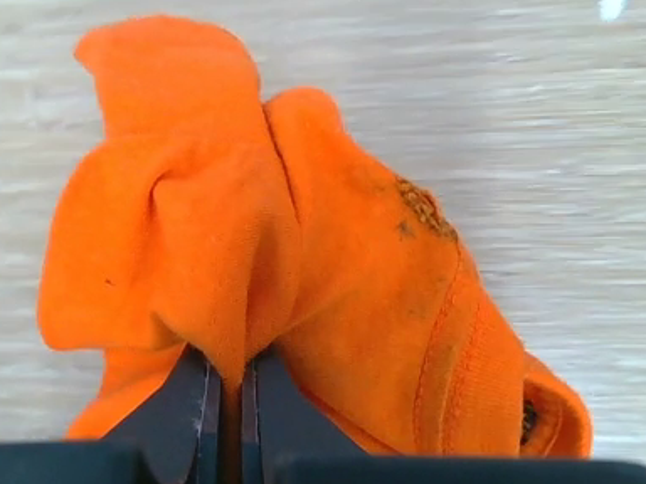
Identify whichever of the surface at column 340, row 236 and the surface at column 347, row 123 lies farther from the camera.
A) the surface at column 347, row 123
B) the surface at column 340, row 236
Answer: A) the surface at column 347, row 123
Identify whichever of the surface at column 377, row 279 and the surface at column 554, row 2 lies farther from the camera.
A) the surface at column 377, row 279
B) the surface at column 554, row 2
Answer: B) the surface at column 554, row 2
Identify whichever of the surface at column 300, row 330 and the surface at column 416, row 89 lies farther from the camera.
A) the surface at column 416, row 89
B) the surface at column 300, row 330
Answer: A) the surface at column 416, row 89
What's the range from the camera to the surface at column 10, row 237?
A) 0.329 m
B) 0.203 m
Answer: A) 0.329 m
